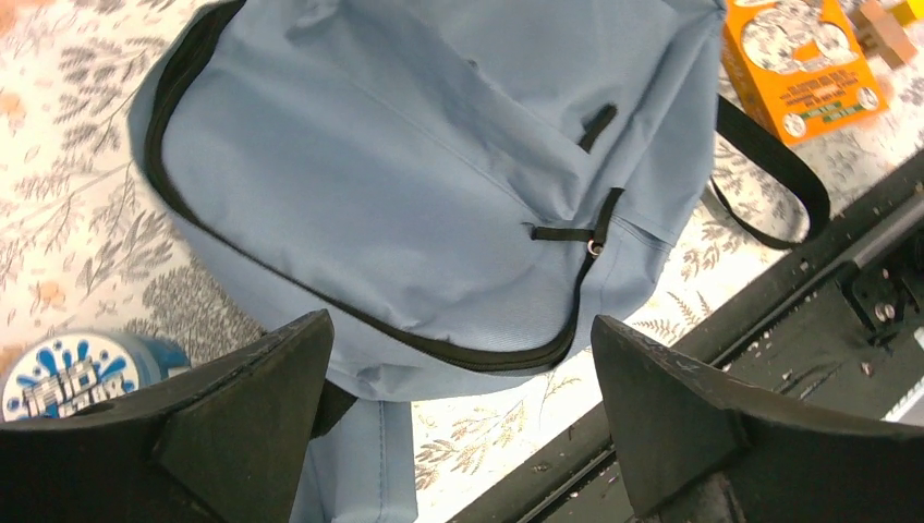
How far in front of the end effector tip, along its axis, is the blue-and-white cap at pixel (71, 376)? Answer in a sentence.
The approach-axis offset between the TCP and the blue-and-white cap at pixel (71, 376) is 24 mm.

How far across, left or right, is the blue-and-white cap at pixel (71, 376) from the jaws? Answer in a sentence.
Centering the tool tip on the blue-and-white cap at pixel (71, 376) calls for a sideways translation of 192 mm to the left.

